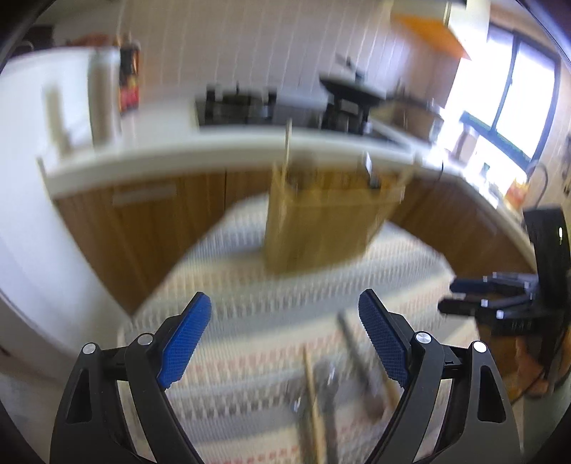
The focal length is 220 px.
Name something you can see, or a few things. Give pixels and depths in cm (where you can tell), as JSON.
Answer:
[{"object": "dark spoon", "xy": [357, 357], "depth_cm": 25.3}, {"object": "window", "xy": [514, 93]}, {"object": "chopstick", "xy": [312, 396], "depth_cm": 21.0}]

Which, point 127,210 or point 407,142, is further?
point 407,142

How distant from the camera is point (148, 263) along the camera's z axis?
0.500 meters

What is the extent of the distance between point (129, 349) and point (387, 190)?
348 mm

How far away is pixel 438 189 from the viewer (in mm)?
809

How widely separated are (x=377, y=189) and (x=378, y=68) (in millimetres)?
1080

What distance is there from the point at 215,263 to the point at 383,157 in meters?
0.501

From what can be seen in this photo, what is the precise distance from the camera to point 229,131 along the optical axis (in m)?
0.411

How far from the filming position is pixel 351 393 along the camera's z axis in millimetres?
217

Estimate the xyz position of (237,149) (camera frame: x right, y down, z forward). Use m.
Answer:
(-0.089, -0.161, 0.372)

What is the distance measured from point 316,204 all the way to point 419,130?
116.8 cm

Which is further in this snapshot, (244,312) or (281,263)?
(281,263)

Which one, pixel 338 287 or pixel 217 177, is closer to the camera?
pixel 338 287

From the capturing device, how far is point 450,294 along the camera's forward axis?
35.5cm

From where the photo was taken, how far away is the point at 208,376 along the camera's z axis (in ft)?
0.676

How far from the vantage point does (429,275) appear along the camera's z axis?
1.261ft

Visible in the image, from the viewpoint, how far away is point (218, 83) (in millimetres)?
707

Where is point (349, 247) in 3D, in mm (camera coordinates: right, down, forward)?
(101, 16, 336)
